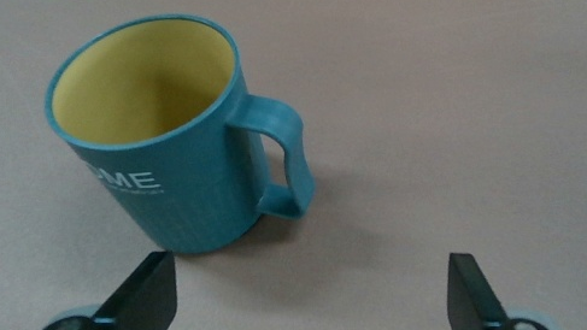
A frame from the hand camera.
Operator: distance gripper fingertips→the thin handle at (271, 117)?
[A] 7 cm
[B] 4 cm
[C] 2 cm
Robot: [A]
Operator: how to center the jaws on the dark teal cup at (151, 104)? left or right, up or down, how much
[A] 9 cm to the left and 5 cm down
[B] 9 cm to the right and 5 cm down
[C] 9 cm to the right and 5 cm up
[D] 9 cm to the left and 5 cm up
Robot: [D]
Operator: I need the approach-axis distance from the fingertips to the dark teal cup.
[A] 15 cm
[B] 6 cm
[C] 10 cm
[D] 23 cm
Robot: [C]
